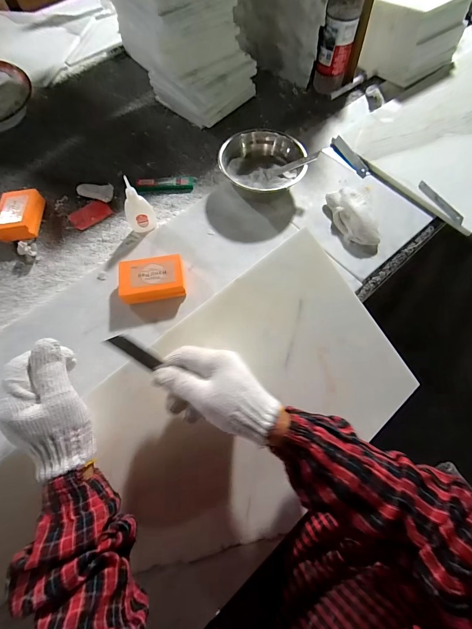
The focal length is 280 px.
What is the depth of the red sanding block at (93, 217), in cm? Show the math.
Opposite edges: (71, 225), (108, 204)
Physical size ≈ 7.7 cm
Apparent size = √((108 − 71)² + (225 − 204)²) = 43 px
Distance = focal length × physical size ÷ apparent size = 280 × 7.7 ÷ 43 = 50.1 cm
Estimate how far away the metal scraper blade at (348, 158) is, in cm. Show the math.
Opposite edges: (332, 138), (368, 174)
Physical size ≈ 9.7 cm
Apparent size = √((368 − 332)² + (174 − 138)²) = 51 px
Distance = focal length × physical size ÷ apparent size = 280 × 9.7 ÷ 51 = 53.3 cm
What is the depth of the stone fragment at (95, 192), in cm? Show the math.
Opposite edges: (76, 193), (114, 193)
Physical size ≈ 7.0 cm
Apparent size = 114 − 76 = 38 px
Distance = focal length × physical size ÷ apparent size = 280 × 7.0 ÷ 38 = 51.6 cm
